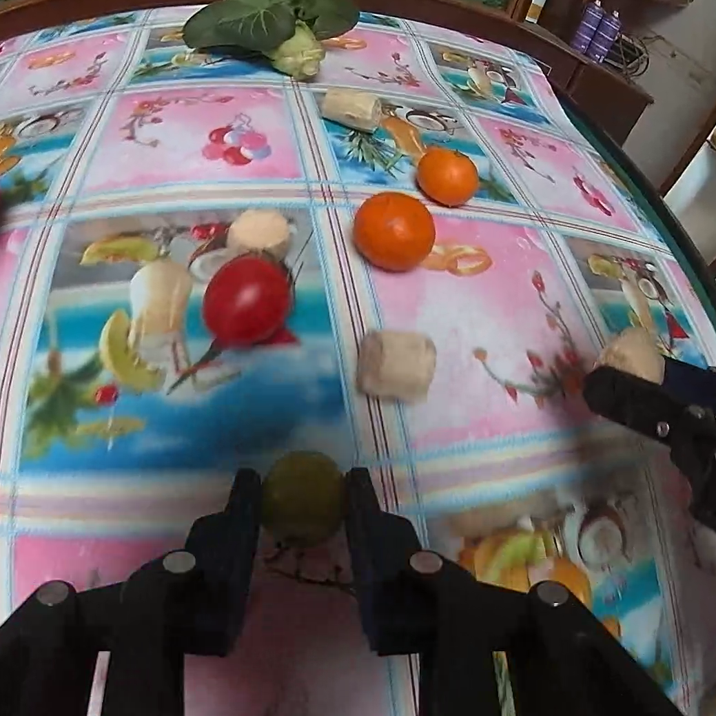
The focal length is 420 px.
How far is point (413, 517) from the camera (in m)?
0.135
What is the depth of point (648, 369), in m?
0.124
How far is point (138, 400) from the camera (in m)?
0.142
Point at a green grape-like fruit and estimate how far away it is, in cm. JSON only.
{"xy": [304, 486], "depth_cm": 10.8}
